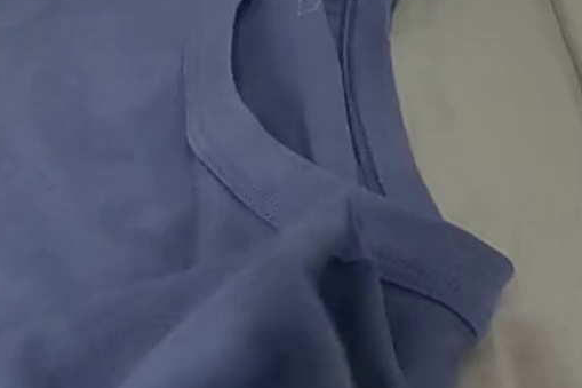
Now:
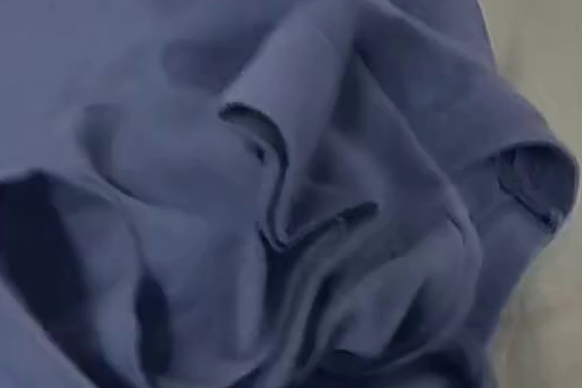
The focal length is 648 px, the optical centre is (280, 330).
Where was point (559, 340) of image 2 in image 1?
out of view
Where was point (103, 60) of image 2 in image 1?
out of view
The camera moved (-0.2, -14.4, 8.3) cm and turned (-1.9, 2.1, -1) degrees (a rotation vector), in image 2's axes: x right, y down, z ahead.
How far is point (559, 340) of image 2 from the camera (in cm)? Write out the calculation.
Match in image 1: out of view, so can't triangulate
Depth ~ 13.3 cm
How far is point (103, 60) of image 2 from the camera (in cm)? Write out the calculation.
Match in image 1: out of view, so can't triangulate
Depth ~ 18.1 cm
